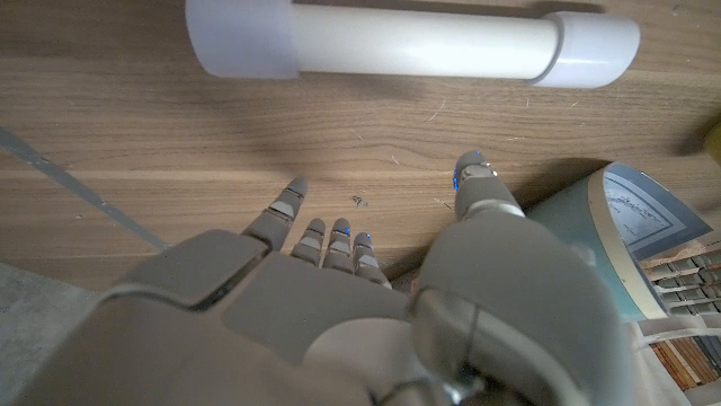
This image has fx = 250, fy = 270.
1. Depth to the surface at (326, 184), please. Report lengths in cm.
Approx. 25.4 cm.
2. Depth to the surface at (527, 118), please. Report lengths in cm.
Approx. 20.4 cm.
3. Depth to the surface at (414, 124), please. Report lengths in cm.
Approx. 19.9 cm.
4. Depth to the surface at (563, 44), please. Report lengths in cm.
Approx. 12.9 cm.
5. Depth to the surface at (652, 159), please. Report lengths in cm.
Approx. 26.4 cm.
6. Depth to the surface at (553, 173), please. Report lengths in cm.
Approx. 27.0 cm.
